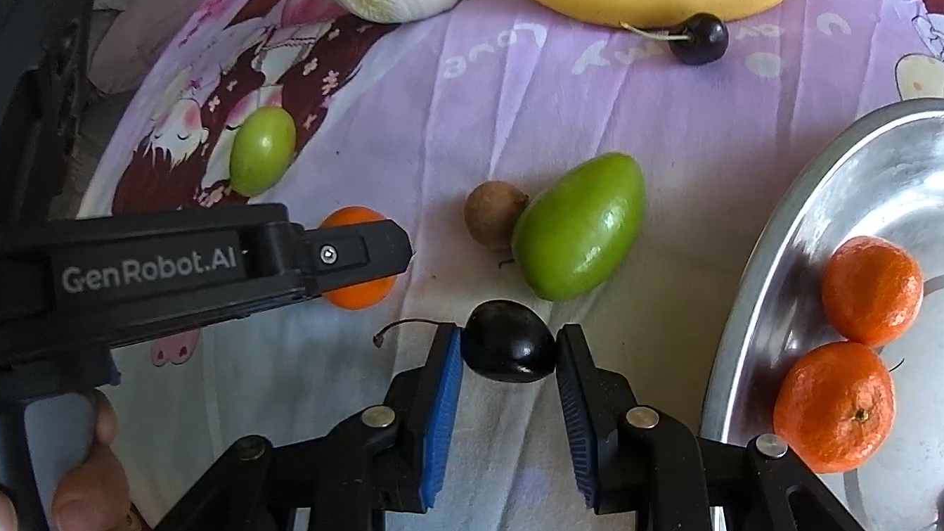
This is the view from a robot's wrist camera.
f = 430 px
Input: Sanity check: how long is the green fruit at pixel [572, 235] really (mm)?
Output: About 50 mm
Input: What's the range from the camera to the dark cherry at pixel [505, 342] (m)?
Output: About 0.113 m
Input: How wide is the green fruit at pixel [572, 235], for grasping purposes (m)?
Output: About 0.033 m
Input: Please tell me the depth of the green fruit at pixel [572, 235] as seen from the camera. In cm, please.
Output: About 12.8 cm
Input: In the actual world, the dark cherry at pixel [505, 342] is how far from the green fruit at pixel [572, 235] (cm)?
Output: About 3.8 cm
